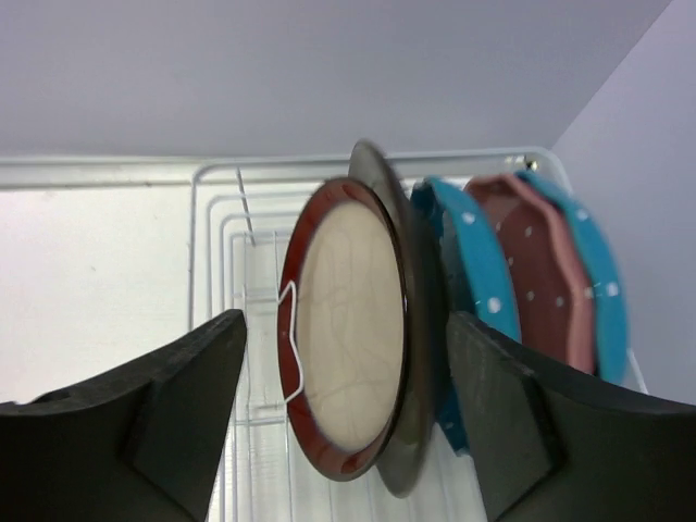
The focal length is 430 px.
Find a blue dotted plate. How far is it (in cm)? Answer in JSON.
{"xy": [593, 249], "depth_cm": 23.7}
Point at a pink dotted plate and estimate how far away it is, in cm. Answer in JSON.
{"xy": [551, 285], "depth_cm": 23.8}
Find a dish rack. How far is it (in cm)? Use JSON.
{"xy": [247, 201], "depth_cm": 45.5}
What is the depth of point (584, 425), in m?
0.062
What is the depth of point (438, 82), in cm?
40.4
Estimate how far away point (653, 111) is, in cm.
37.1
